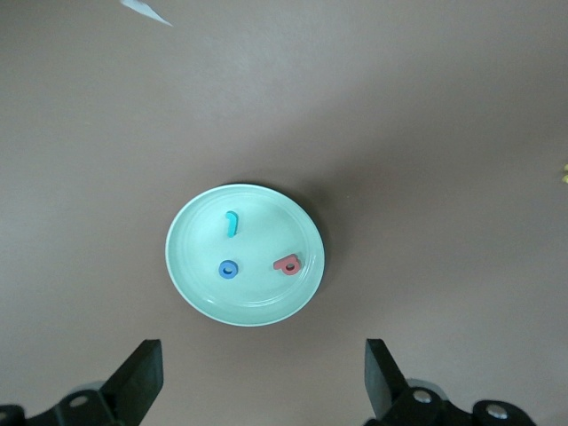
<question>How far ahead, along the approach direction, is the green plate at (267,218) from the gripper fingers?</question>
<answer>26.2 centimetres</answer>
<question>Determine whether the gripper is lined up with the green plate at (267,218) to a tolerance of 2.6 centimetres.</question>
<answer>Nope</answer>
